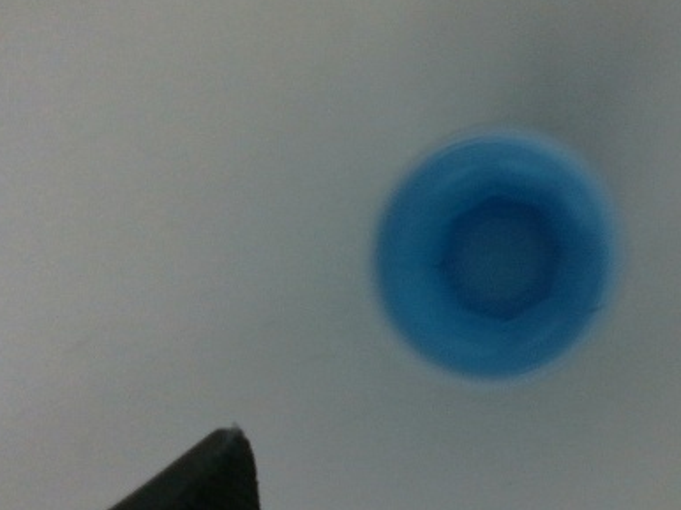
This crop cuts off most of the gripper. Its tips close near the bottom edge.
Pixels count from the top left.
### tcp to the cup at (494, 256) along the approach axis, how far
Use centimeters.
18.4

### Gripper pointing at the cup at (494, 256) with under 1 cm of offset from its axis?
no

